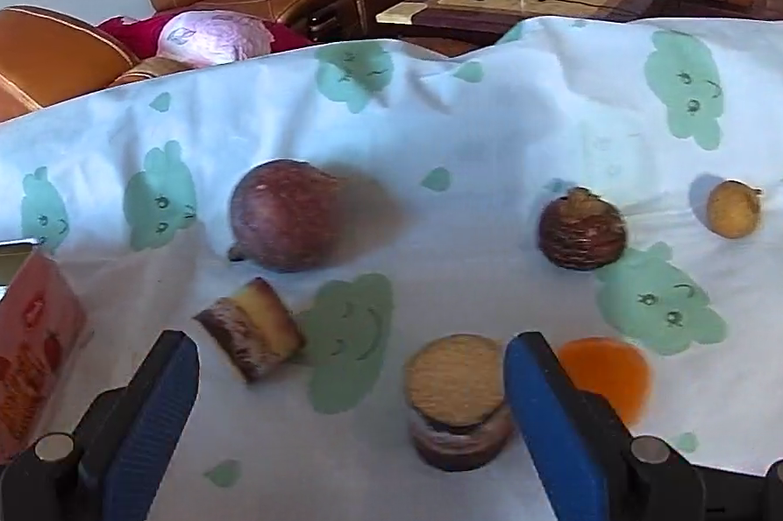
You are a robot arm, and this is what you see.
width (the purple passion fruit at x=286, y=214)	4.9 centimeters
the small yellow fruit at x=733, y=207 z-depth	19.0 centimeters
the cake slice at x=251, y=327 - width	2.7 centimeters
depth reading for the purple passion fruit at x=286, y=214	22.0 centimeters
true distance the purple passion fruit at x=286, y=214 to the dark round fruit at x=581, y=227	12.0 centimeters
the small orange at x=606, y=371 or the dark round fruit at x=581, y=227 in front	the small orange
